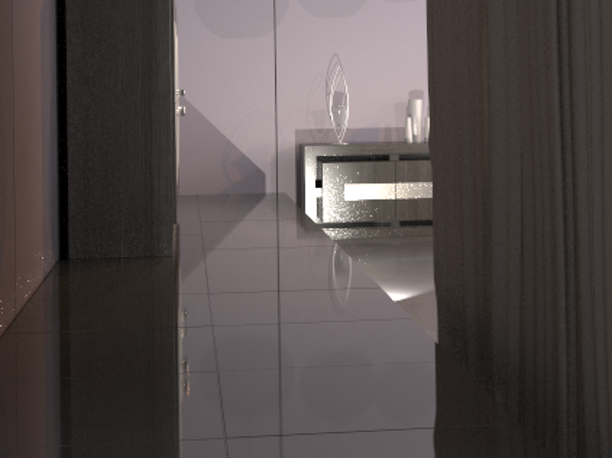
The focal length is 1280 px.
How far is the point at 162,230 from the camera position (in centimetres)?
457

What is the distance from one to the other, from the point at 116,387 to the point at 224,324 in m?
0.69

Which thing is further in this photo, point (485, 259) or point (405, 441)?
point (485, 259)

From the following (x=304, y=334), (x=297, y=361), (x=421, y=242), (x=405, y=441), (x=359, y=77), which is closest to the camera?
(x=405, y=441)

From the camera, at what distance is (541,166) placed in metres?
2.58

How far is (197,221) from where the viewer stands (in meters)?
5.78

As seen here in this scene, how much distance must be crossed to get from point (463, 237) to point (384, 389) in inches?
33.6

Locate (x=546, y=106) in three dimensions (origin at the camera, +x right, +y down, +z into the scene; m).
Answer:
(0.48, -0.24, 2.52)

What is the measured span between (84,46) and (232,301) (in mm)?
1358

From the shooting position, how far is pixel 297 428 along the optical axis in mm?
2237

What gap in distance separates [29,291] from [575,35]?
2001mm

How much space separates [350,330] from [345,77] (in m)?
4.96

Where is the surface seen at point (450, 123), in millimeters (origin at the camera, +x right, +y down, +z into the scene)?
(390, -284, 3439)

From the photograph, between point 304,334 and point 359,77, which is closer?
point 304,334

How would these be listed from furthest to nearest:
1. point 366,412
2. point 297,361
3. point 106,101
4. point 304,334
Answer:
point 106,101 → point 304,334 → point 297,361 → point 366,412

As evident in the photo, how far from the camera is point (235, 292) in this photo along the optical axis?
373 cm

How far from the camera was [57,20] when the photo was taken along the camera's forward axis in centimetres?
452

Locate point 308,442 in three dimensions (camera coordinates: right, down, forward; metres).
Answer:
(0.01, 0.35, 2.15)

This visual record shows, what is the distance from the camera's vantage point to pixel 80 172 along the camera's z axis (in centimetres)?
453

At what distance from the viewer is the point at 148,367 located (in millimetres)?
2749

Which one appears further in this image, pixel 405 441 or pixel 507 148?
pixel 507 148

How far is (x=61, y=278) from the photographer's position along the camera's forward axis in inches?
161

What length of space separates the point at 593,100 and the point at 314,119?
5.81m
